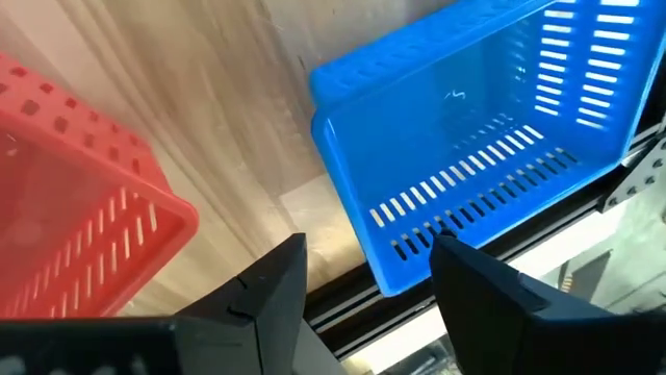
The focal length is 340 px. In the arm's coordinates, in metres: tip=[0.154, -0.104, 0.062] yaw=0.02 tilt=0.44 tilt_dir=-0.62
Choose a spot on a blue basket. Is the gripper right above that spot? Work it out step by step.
Blue basket: pixel (469, 115)
Spot straight below the gripper: (301, 136)
Offset right in the image ~ 0.105 m
Offset up in the image ~ -0.004 m
Image right, in the arm's axes = (cos(yaw), sin(yaw)) = (cos(0.02), sin(0.02)) = (1.000, 0.020)
Image up, in the arm's axes = (-sin(yaw), cos(yaw)) = (-0.020, 1.000)
Move = offset right * image right + offset up * image up = 0.105 * (1.000, 0.020) + (-0.004) * (-0.020, 1.000) = (0.105, -0.002) m
Goal = tip + move = (0.154, -0.104) + (0.105, -0.002) = (0.259, -0.106) m
Length of the move = sqrt(0.105**2 + (-0.002)**2) = 0.105 m
Lined up (within 0.02 m)? 0.105 >= 0.02, so no
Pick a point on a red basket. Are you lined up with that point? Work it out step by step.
Red basket: pixel (72, 229)
Spot straight below the gripper: (301, 136)
Offset right in the image ~ -0.108 m
Offset up in the image ~ -0.020 m
Image right, in the arm's axes = (cos(yaw), sin(yaw)) = (cos(0.02), sin(0.02)) = (1.000, 0.020)
Image up, in the arm's axes = (-sin(yaw), cos(yaw)) = (-0.020, 1.000)
Move = offset right * image right + offset up * image up = -0.108 * (1.000, 0.020) + (-0.020) * (-0.020, 1.000) = (-0.108, -0.022) m
Goal = tip + move = (0.154, -0.104) + (-0.108, -0.022) = (0.046, -0.126) m
Length of the move = sqrt((-0.108)**2 + (-0.022)**2) = 0.110 m
Lined up (within 0.02 m)? 0.110 >= 0.02, so no
